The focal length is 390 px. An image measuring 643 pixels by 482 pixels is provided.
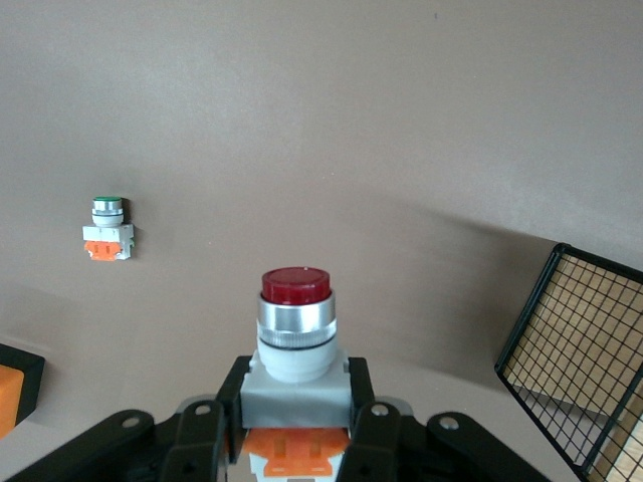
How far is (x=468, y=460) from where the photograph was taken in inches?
3.69

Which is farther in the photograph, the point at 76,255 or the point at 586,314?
the point at 76,255

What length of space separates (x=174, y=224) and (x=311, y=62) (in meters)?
0.21

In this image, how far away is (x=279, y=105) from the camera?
380 millimetres

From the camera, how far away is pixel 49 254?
42.1 centimetres

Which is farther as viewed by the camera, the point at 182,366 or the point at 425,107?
the point at 182,366

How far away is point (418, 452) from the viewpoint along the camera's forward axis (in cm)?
10.6

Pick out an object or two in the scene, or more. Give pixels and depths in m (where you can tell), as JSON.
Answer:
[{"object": "similar green-capped button", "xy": [109, 230], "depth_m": 0.385}, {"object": "red button", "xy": [295, 320], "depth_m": 0.127}, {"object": "orange box", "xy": [11, 380]}]

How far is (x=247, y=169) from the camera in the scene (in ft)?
1.29

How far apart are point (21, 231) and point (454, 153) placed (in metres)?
0.46

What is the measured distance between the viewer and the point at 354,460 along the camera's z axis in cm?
8.7

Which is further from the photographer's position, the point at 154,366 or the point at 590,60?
the point at 154,366

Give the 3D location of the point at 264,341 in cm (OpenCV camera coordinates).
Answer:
(-2.1, 3.3, 13.4)

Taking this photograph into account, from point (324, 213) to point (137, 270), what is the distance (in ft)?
0.70

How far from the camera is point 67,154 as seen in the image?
0.40 meters

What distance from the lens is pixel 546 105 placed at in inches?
14.68

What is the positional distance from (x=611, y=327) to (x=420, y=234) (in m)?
0.18

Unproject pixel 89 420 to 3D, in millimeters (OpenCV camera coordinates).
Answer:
(-284, 212, 467)
